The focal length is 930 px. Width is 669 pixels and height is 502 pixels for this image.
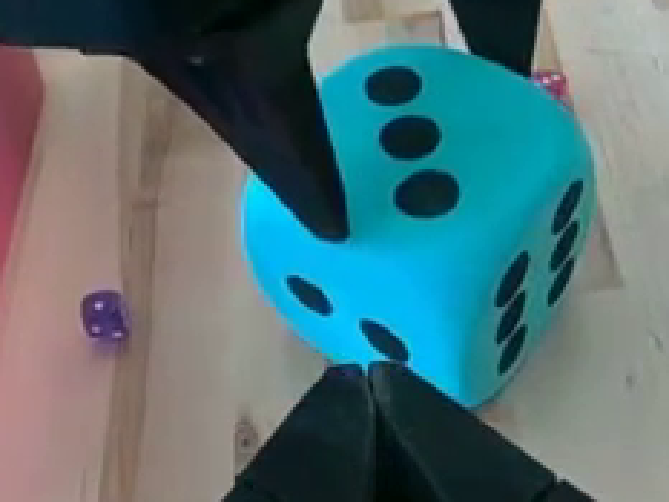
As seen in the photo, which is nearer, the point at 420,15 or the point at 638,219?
the point at 638,219

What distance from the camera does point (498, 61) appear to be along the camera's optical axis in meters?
0.281

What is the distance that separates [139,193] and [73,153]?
42 millimetres

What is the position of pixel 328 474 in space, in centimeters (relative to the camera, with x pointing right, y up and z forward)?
(-0.1, -1.8, 7.6)

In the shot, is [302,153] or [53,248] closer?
[302,153]

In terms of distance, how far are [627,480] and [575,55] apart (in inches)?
7.12

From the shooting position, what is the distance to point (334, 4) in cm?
42.3

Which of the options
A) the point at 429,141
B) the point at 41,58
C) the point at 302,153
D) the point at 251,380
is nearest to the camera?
the point at 302,153

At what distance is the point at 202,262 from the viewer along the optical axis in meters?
0.343

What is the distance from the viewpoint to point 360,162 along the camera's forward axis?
255 mm

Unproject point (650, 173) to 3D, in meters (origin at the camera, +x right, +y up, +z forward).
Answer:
(0.113, 0.028, 0.340)

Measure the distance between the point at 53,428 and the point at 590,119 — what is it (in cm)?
22.7

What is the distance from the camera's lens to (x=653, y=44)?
0.379 meters

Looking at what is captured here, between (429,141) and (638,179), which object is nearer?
(429,141)

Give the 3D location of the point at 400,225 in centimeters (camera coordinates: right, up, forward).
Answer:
(1.6, 0.7, 24.0)

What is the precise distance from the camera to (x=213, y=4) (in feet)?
0.560

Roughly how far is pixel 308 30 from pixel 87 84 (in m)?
0.243

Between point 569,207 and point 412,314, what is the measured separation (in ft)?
0.180

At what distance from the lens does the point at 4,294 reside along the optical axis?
347 millimetres

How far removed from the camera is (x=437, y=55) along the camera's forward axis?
27.6 cm

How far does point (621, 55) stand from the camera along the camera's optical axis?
0.377 m

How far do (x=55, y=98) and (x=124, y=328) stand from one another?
139mm

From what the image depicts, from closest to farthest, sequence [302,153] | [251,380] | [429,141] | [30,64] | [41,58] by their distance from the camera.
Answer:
[302,153] < [429,141] < [251,380] < [30,64] < [41,58]
